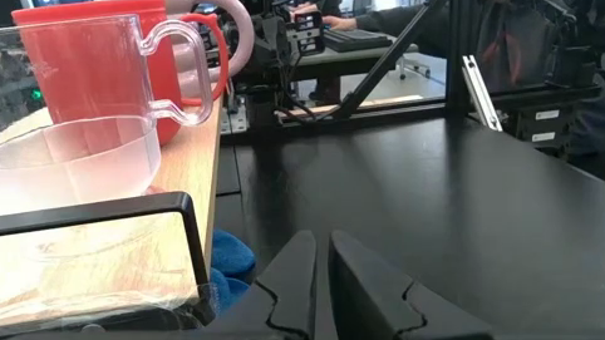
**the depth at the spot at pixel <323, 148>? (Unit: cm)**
65.2

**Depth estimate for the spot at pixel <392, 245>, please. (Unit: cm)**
39.8

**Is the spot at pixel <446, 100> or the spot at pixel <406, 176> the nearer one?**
spot at pixel <406, 176>

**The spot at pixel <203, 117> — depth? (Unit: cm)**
18.5

